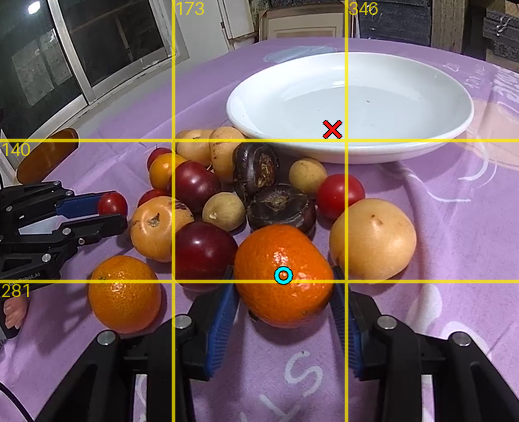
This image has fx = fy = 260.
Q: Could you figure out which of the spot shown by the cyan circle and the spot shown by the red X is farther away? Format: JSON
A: {"value": "spot shown by the red X"}
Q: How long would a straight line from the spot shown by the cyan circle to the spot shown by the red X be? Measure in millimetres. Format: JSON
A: {"value_mm": 167}
